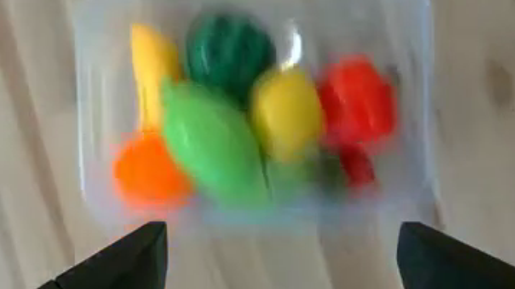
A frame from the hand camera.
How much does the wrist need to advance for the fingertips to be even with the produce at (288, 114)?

166 mm

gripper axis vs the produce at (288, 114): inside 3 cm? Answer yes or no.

yes

